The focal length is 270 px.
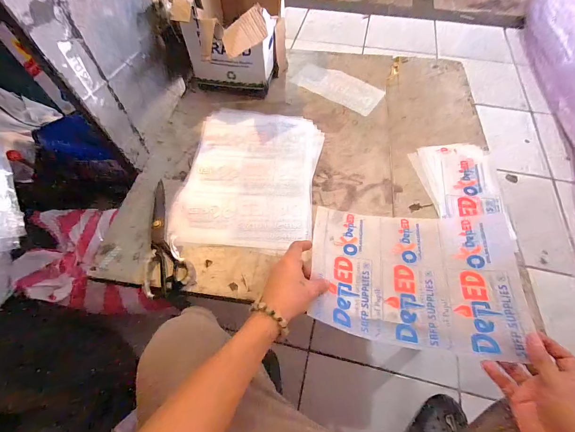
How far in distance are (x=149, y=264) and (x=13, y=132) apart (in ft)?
2.761

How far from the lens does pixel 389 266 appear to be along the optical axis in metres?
0.473

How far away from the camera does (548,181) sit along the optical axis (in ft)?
3.394

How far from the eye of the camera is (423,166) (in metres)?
0.591

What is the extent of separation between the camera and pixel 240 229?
51.0cm

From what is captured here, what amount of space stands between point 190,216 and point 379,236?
362 millimetres

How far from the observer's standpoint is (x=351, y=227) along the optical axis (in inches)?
20.64

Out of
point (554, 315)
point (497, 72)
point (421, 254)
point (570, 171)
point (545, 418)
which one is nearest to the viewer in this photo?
point (545, 418)

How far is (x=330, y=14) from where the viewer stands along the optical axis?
1.688 m

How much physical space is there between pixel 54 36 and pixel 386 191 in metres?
0.663

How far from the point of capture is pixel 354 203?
55.9 cm

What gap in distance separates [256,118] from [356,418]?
2.614 feet

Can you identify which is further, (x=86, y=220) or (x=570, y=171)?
(x=570, y=171)

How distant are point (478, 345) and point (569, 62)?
5.012ft

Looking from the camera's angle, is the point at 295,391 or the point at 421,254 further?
the point at 295,391

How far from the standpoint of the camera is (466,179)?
559mm

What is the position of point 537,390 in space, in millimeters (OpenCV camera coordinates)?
(307, 214, 330)

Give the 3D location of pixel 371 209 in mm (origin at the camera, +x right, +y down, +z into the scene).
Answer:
(171, -14, 549)

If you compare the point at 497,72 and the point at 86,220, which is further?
the point at 497,72

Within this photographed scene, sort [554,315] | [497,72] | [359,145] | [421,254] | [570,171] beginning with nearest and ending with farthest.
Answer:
[421,254], [359,145], [554,315], [570,171], [497,72]

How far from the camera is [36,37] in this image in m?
0.431

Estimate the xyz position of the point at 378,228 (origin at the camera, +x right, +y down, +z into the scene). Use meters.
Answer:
(0.175, 0.025, 0.516)

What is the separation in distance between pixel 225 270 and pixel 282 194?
0.626 feet
